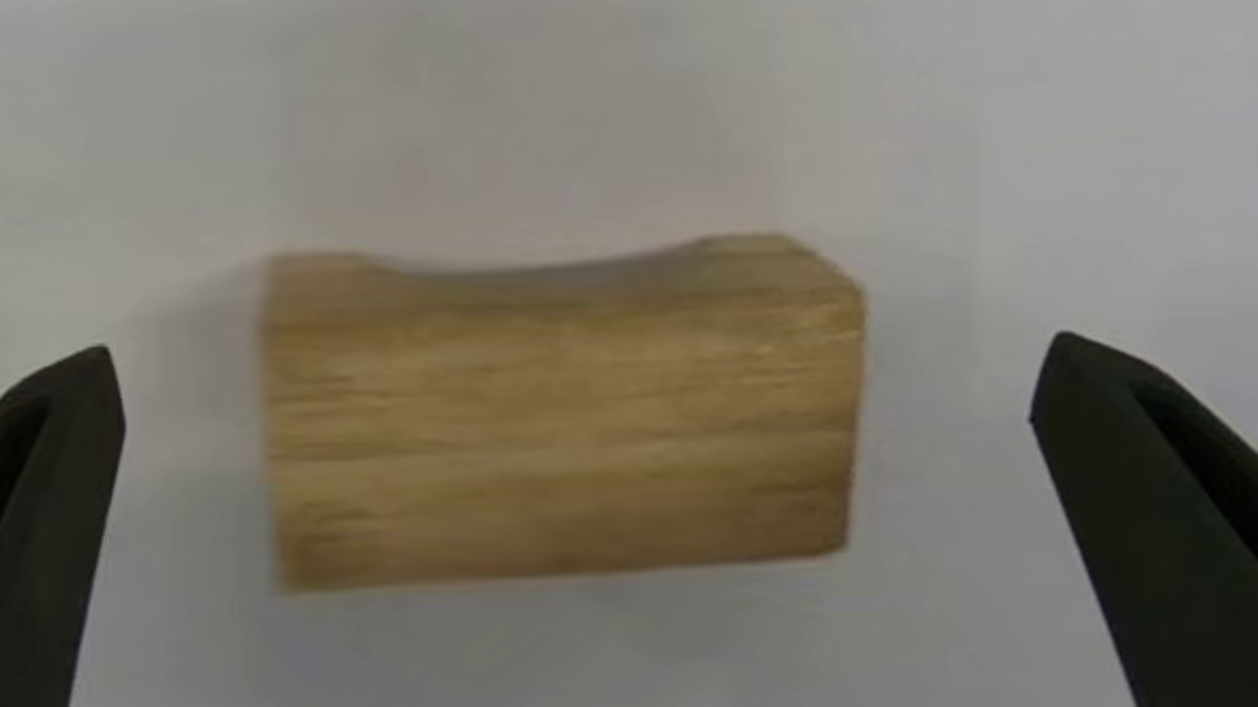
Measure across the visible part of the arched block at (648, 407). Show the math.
True span ≈ 5.6 cm
Edges: (264, 424), (863, 398)
Span in pixels = √((863 - 264)² + (424 - 398)²) = 600 px
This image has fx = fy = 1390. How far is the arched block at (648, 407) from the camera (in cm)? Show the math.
Depth = focal length × true span / span in pixels = 1390 × 5.6 / 600 = 13.0 cm
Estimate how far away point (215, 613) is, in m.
0.17
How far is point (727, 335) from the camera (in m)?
0.13
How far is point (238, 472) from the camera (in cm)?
15.9
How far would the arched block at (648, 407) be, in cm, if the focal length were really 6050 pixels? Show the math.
Depth = focal length × true span / span in pixels = 6050 × 5.6 / 600 = 56.5 cm
